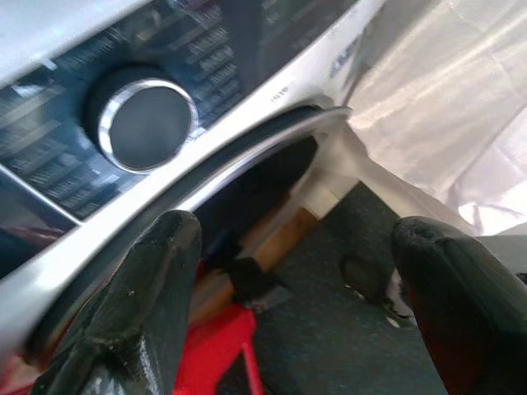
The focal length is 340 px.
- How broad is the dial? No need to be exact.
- 5 centimetres
